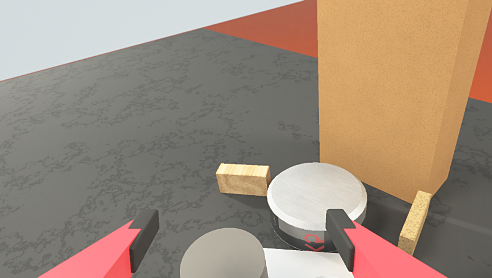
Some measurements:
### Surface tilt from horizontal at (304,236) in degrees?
90°

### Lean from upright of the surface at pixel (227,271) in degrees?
90°

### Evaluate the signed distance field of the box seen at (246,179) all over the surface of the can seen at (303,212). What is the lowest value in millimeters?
12 mm

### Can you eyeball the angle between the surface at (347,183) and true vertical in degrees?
90°

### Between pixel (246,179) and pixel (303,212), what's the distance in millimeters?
83 mm

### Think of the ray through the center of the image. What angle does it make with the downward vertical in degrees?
59°

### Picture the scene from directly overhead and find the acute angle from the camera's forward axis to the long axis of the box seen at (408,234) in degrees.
42°

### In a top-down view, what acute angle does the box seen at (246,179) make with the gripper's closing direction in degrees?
16°

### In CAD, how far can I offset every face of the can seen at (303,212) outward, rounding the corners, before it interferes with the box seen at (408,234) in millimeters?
29 mm

